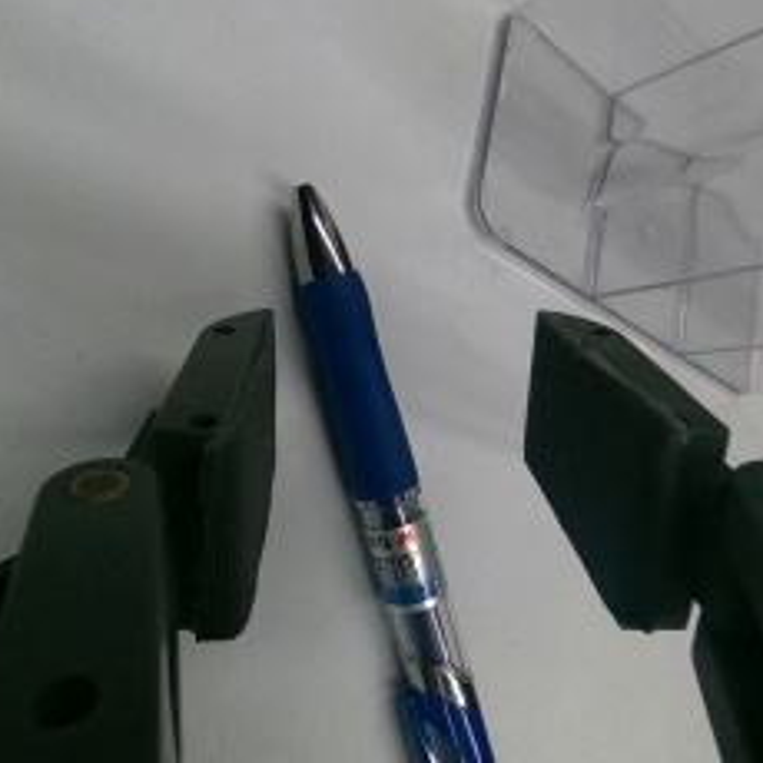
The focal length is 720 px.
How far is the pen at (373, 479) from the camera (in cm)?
12.8
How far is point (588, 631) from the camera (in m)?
0.167
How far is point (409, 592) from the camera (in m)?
0.126
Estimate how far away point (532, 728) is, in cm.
15.4
